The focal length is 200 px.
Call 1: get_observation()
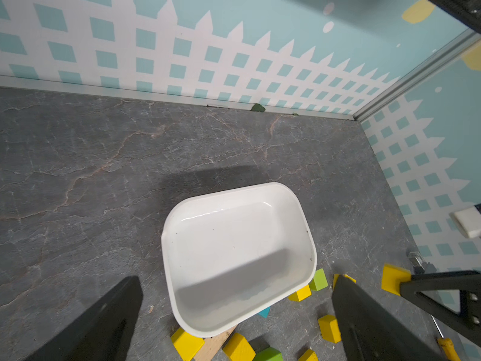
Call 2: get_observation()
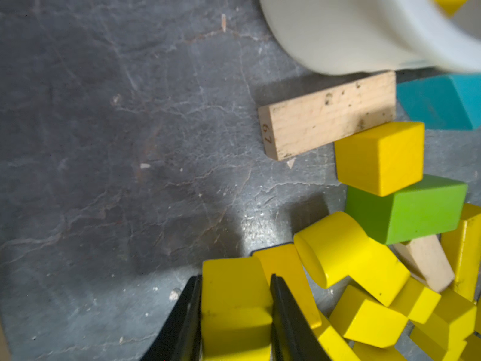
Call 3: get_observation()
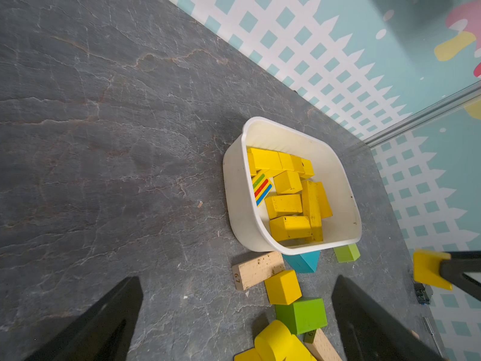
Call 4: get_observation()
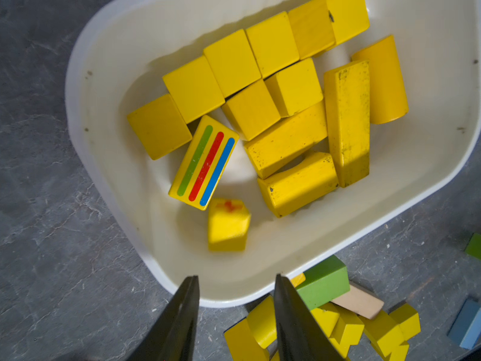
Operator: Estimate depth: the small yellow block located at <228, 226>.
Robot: 149mm
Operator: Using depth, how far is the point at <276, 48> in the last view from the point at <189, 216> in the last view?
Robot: 136mm
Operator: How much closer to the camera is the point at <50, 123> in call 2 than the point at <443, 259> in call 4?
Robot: 192mm
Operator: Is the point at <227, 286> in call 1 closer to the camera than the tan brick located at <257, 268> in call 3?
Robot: no
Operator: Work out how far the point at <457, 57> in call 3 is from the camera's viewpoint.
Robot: 532mm
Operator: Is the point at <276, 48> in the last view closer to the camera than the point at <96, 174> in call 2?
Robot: no
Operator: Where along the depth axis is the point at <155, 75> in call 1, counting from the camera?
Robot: 387mm
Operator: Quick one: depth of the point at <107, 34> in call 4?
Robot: 85mm
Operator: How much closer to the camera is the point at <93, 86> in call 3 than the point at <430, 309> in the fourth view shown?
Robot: 75mm
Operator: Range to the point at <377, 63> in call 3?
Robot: 530mm
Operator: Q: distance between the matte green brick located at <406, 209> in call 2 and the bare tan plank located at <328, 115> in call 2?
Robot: 64mm
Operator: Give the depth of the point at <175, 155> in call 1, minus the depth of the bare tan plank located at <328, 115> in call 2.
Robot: 270mm
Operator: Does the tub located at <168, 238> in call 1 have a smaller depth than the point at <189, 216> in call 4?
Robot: no
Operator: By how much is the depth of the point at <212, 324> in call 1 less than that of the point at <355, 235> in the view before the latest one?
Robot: 59mm
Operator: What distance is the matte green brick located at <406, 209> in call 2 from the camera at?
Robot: 109mm
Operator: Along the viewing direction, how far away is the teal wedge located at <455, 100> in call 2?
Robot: 106mm
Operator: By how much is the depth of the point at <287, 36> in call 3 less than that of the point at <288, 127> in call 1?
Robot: 88mm
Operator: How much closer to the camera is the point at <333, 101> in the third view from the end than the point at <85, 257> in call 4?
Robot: 63mm
